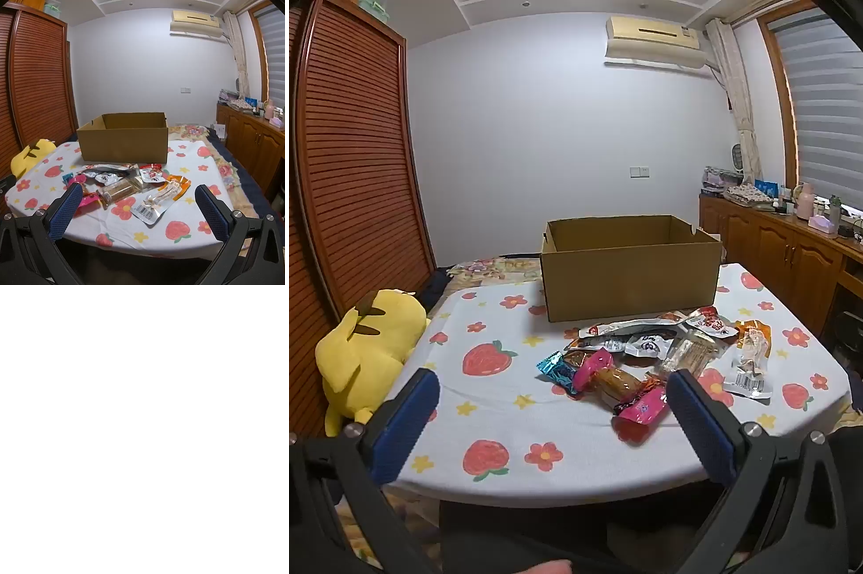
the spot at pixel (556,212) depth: 218.6 centimetres.
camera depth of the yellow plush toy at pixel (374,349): 51.9 centimetres.
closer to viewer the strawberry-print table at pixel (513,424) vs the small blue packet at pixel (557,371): The strawberry-print table.
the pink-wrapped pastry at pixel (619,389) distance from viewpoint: 27.3 centimetres.
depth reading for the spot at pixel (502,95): 170.6 centimetres.
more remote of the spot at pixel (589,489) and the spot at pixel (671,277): The spot at pixel (671,277).
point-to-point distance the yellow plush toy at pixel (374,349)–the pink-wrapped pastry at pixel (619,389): 59.7 centimetres.
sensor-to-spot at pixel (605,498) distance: 19.1 centimetres.
